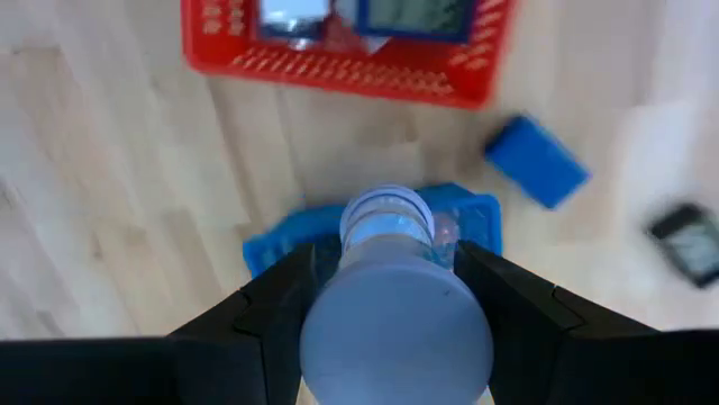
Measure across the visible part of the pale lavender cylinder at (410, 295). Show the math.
True size ≈ 3.2 cm
Edges: (319, 295), (473, 295)
Size in the image = 473 − 319 = 154 px
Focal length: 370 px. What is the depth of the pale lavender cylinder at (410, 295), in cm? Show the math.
Distance from the camera = focal length × true size ÷ size in the image = 370 × 3.2 ÷ 154 = 7.7 cm
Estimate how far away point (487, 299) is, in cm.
8.3
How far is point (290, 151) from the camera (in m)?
0.256
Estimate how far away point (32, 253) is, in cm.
30.0
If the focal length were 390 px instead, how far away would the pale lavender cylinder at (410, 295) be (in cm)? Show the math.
Distance from the camera = focal length × true size ÷ size in the image = 390 × 3.2 ÷ 154 = 8.1 cm
